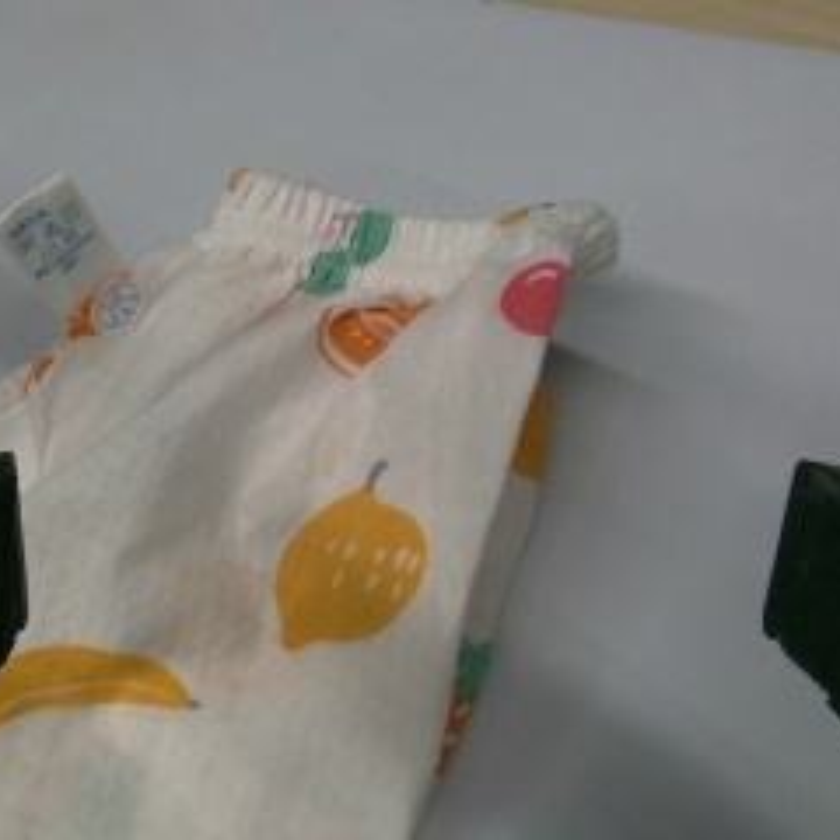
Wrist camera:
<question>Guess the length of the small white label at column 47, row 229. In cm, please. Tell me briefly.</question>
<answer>2.7 cm or so.</answer>
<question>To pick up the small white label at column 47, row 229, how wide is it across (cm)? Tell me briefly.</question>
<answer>roughly 1.9 cm</answer>
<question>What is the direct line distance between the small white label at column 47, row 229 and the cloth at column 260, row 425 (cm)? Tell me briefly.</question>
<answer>Best guess: 6.7 cm.</answer>
